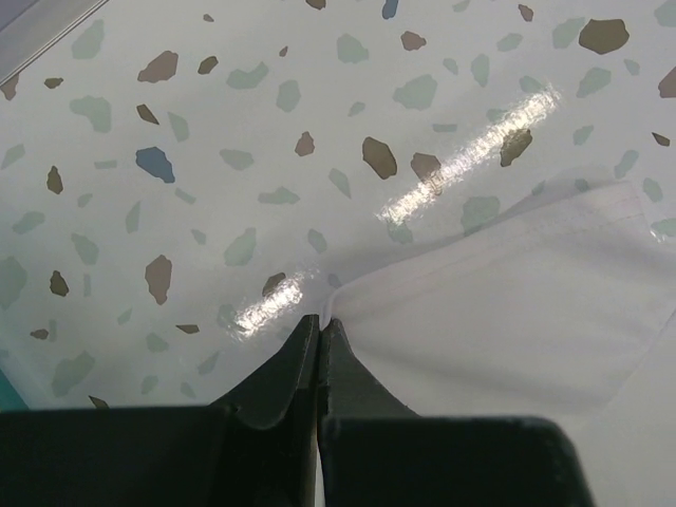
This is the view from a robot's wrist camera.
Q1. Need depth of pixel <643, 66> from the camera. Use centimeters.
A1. 18.0 centimeters.

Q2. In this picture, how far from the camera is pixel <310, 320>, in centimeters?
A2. 13.7 centimeters.

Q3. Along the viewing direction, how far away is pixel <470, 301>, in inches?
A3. 7.3 inches.

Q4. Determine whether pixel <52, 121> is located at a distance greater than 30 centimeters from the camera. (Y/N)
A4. N.

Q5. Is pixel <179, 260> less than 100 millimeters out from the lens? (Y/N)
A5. N.

